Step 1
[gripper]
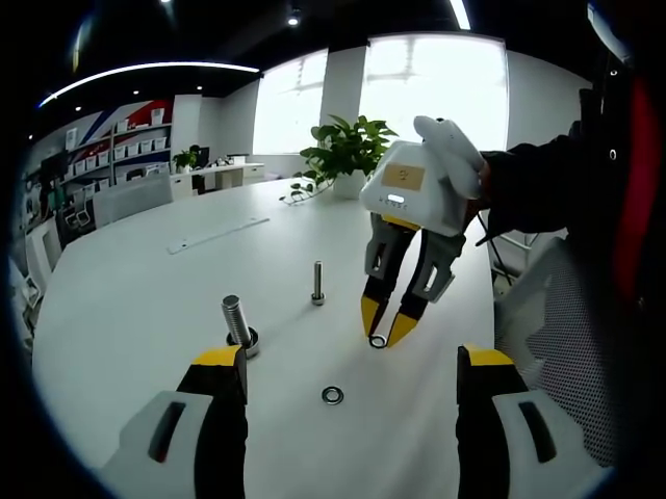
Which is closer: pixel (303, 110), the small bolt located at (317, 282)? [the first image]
the small bolt located at (317, 282)

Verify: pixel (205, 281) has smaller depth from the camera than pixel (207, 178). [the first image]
yes

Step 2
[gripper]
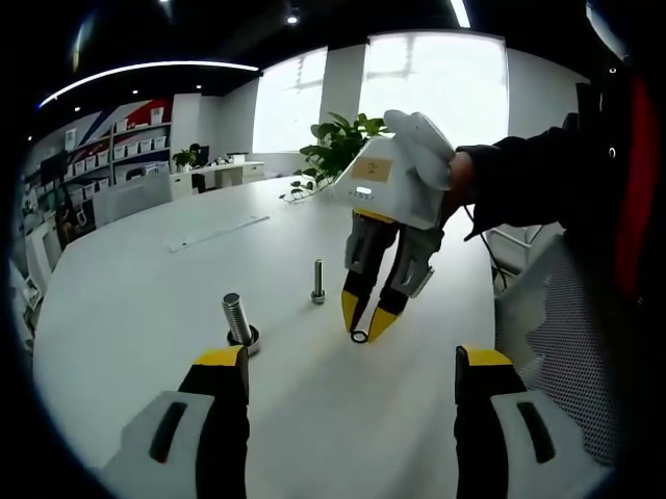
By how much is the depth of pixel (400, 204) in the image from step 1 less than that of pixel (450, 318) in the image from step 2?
14.7 centimetres

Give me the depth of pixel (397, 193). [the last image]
12.1 centimetres

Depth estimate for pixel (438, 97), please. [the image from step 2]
190.1 centimetres

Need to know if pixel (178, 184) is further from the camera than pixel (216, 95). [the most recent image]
no

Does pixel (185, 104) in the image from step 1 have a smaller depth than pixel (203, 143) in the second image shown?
yes

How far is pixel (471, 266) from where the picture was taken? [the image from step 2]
41.3 centimetres

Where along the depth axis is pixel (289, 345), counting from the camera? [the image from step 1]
21.6 centimetres

